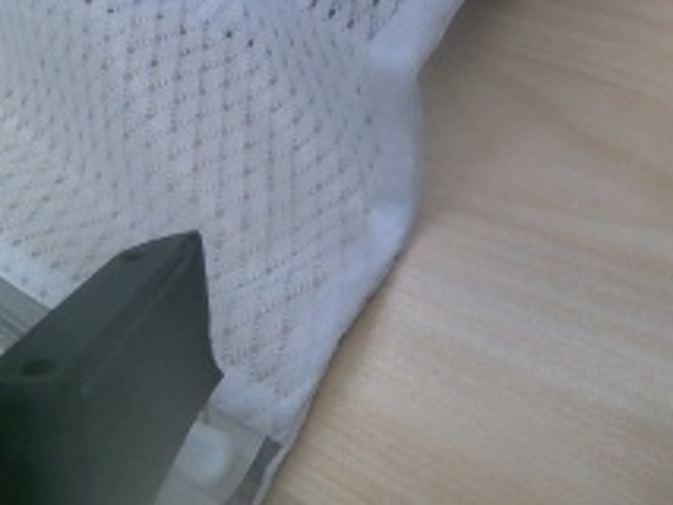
Is the spot at (428, 159) more remote from the camera than the spot at (58, 383)?
yes
The spot at (178, 4) or the spot at (254, 380): which one is nearer the camera?
the spot at (254, 380)
Taking depth into account, what's the distance between the spot at (178, 4) and the spot at (254, 380) (m)? A rough figure will do.
0.11 m
Which has more distance from the camera: the spot at (146, 320) or the spot at (387, 156)?
the spot at (387, 156)
Camera distance of the spot at (229, 178) (m)? A rough figure will do.
0.18 m
